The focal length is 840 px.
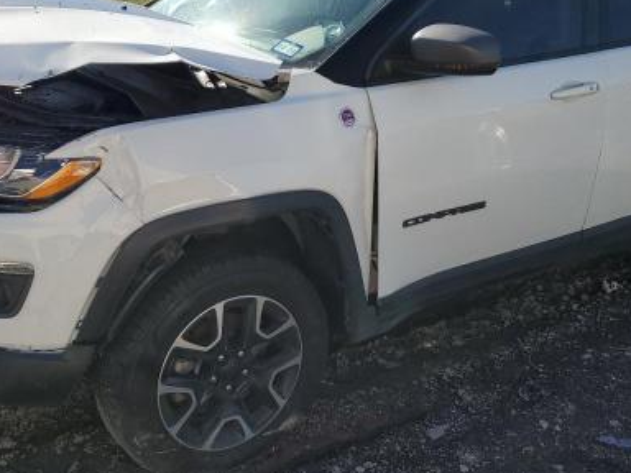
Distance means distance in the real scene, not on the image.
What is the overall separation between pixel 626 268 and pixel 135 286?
315 centimetres

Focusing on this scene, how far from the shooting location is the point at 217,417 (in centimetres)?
281

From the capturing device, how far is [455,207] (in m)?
3.07

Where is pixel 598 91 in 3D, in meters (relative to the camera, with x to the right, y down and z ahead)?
(1.15, -0.59, 3.41)

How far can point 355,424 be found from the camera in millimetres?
3194

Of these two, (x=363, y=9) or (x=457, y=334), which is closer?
(x=363, y=9)

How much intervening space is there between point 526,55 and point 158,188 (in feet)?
5.34

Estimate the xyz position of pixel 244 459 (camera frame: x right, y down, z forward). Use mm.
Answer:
(-244, 756, 2905)

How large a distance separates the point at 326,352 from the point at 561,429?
3.21 ft

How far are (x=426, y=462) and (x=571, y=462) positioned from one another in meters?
0.52

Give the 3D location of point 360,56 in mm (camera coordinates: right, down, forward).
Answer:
(151, -600, 2786)

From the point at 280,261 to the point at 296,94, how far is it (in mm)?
546

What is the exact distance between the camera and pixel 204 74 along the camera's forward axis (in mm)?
2691

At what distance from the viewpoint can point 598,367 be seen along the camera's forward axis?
3.68 metres

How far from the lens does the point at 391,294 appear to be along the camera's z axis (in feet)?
9.92

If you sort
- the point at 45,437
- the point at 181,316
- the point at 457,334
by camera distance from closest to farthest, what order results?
the point at 181,316 < the point at 45,437 < the point at 457,334

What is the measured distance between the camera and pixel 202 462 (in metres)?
2.82

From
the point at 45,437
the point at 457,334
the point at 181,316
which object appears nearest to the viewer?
the point at 181,316

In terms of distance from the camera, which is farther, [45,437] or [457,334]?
[457,334]

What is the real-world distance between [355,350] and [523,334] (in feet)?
2.63

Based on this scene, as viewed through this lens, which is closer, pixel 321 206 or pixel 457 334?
pixel 321 206

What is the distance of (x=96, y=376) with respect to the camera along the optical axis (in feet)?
8.44

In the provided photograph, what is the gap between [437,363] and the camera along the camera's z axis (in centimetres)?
364
